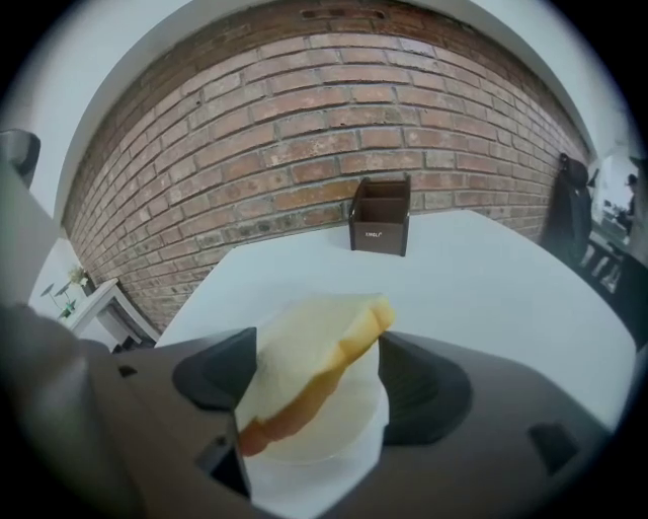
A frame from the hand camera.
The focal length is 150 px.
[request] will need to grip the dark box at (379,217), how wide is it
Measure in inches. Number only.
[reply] 4.0
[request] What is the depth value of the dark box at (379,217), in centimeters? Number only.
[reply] 25.5
